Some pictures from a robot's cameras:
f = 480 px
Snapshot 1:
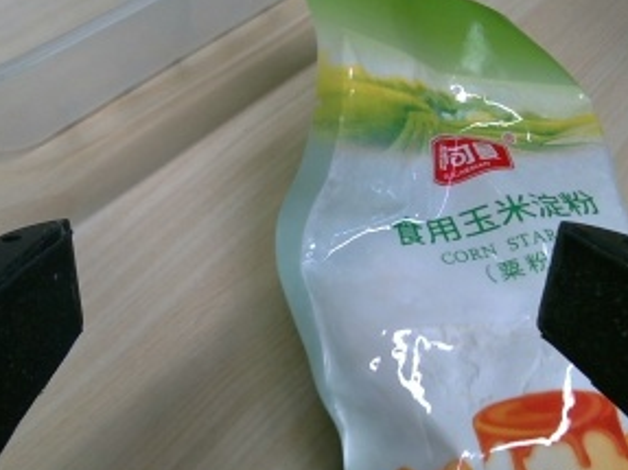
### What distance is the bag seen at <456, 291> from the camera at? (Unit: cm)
15.0 cm

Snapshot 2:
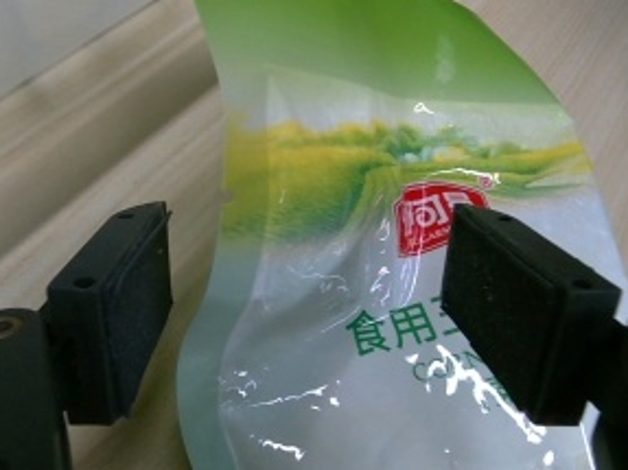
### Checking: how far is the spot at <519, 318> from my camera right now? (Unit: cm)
8.4 cm

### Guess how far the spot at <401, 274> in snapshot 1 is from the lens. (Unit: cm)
15.3 cm

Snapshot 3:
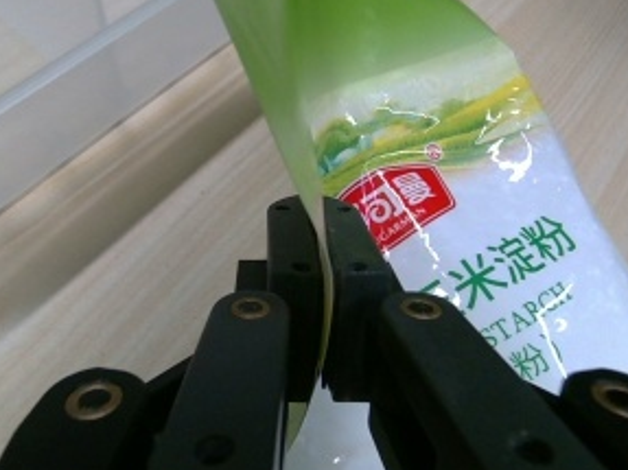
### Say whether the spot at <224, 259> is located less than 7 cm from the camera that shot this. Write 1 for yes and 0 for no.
0

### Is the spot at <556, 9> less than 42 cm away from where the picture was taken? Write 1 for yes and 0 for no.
1

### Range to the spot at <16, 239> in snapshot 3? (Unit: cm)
13.8 cm

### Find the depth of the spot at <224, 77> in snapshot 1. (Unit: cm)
18.8 cm

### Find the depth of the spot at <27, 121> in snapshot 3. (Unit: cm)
11.0 cm

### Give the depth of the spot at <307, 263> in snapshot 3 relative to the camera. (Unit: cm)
8.9 cm

